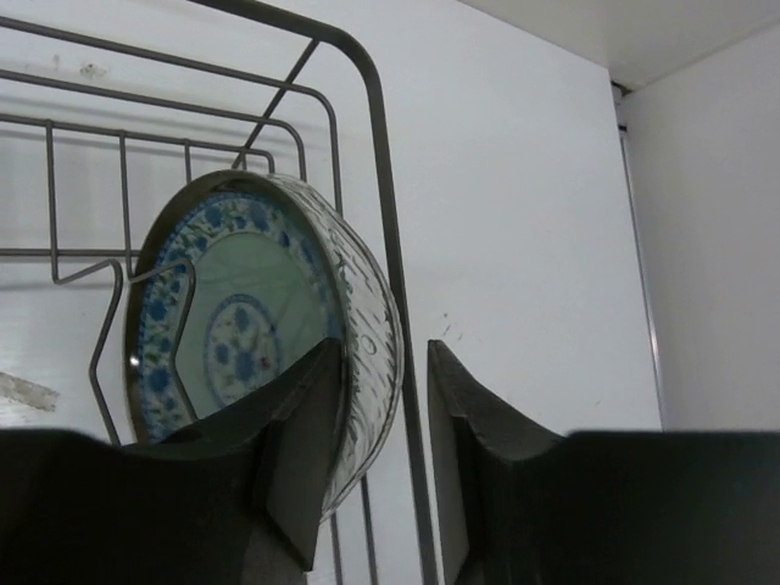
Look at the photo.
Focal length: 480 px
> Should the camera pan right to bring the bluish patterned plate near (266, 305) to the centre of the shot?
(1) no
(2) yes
(1)
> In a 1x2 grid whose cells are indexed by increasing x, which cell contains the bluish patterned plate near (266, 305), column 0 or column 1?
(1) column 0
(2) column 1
(1)
